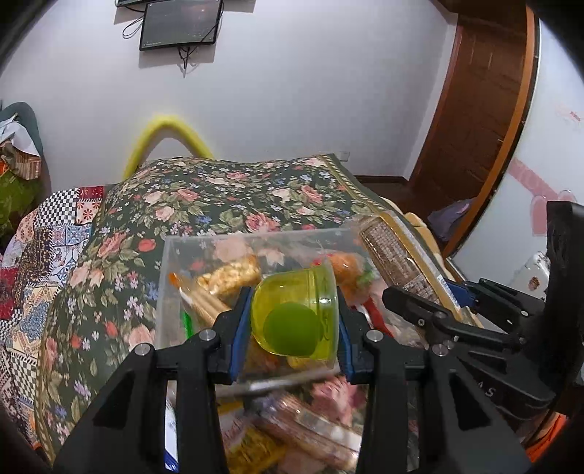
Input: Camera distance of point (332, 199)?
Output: 48.4 cm
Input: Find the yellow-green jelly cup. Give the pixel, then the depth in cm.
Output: (296, 317), 9.9 cm
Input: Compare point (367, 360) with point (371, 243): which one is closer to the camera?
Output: Point (367, 360)
